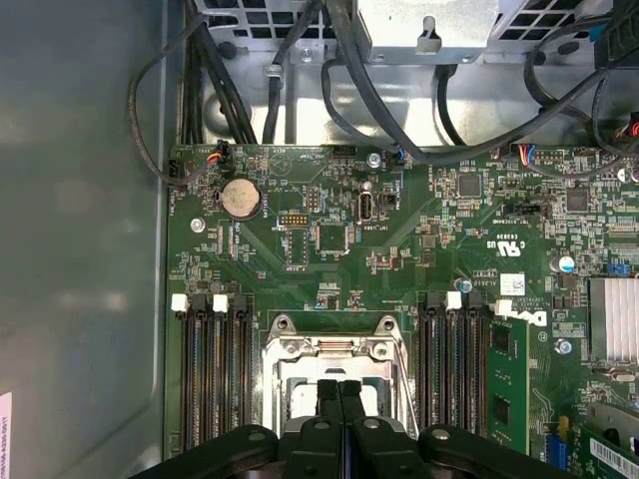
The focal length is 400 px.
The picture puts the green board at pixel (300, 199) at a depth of twenty-one centimetres.
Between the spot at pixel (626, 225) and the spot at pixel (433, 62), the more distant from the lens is the spot at pixel (626, 225).
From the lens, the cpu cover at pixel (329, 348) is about twenty centimetres away.
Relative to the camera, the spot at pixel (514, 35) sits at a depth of twenty-two centimetres.
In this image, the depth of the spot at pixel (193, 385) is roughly twenty-one centimetres.
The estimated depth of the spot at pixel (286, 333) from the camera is twenty-one centimetres.
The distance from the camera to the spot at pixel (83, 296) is fourteen centimetres.
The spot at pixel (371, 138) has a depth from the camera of twenty-two centimetres.
